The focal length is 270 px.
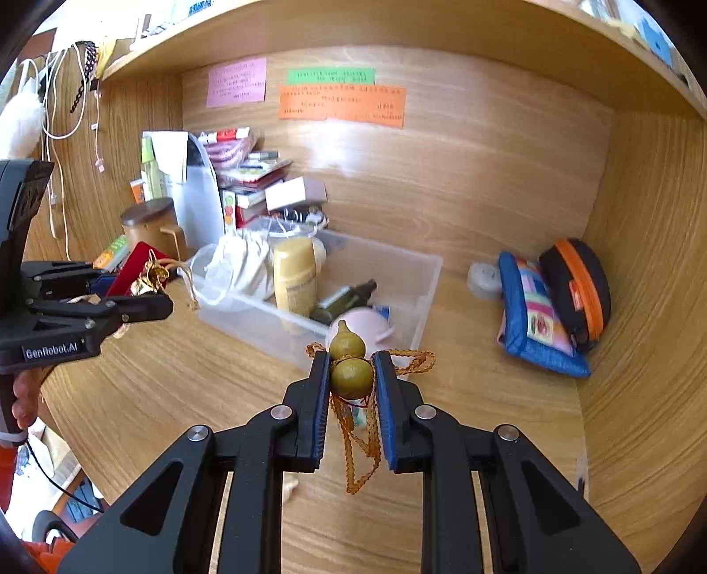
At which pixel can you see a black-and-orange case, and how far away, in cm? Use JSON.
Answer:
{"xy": [579, 292], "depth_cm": 22.0}

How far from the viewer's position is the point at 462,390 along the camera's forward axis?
24.8cm

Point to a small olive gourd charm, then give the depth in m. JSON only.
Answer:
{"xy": [349, 367], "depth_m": 0.110}

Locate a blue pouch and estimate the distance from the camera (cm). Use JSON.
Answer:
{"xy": [535, 322], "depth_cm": 24.3}

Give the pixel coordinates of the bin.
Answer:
(424, 274)

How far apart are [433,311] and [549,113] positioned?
333 millimetres

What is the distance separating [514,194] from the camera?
325 millimetres

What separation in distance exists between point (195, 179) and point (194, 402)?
0.324m

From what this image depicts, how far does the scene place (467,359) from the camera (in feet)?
0.921

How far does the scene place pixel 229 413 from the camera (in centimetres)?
21.0

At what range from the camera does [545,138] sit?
25.8cm

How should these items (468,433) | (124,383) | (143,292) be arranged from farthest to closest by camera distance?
1. (124,383)
2. (143,292)
3. (468,433)

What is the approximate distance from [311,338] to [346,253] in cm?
15.7

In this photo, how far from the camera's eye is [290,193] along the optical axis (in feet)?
1.227

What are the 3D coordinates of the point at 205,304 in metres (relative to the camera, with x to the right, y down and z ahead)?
(-0.155, 0.011, 0.266)

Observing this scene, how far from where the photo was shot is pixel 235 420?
0.206 metres

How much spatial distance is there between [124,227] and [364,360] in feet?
1.237

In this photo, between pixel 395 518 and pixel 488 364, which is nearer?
pixel 395 518

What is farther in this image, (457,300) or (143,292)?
(457,300)

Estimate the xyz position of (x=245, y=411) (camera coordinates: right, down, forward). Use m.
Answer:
(-0.092, 0.105, 0.215)

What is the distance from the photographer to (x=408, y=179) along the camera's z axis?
1.232 ft
